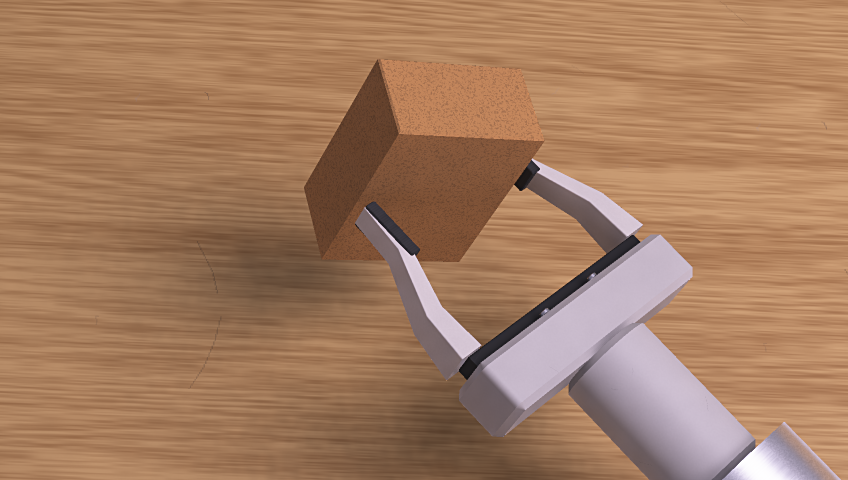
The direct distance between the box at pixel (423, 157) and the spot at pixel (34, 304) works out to 229 mm.
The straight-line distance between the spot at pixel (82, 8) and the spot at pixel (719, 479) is 438 mm.
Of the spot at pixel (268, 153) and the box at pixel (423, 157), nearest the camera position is the box at pixel (423, 157).
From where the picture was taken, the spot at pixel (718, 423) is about 817 mm away.
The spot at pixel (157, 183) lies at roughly 988 mm from the camera.
